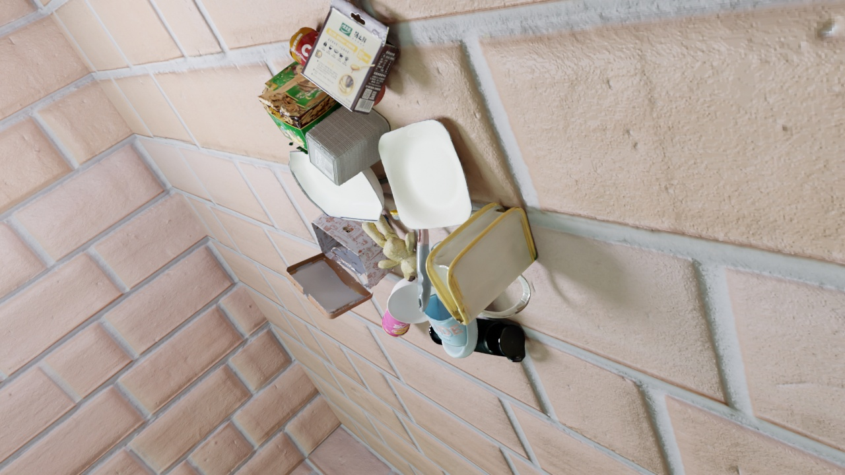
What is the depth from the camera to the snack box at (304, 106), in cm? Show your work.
Edge pixels: (293, 62), (305, 151)
Real size across the view ≈ 15.3 cm
Size in the image = √((305 - 293)² + (151 - 62)²) = 90 px
Focal length ≈ 610 px
Depth = focal length · real size / size in the image = 610 · 15.3 / 90 = 103.7 cm
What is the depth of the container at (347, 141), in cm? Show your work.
Edge pixels: (314, 166), (384, 117)
Real size across the view ≈ 14.2 cm
Size in the image = √((384 - 314)² + (166 - 117)²) = 85 px
Depth = focal length · real size / size in the image = 610 · 14.2 / 85 = 101.9 cm
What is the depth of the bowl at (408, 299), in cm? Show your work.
Edge pixels: (404, 279), (404, 322)
Real size across the view ≈ 9.2 cm
Size in the image = 322 - 279 = 43 px
Depth = focal length · real size / size in the image = 610 · 9.2 / 43 = 130.5 cm
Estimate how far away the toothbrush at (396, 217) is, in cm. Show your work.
Edge pixels: (389, 214), (470, 215)
Real size across the view ≈ 13.0 cm
Size in the image = √((470 - 389)² + (215 - 214)²) = 81 px
Depth = focal length · real size / size in the image = 610 · 13.0 / 81 = 97.9 cm
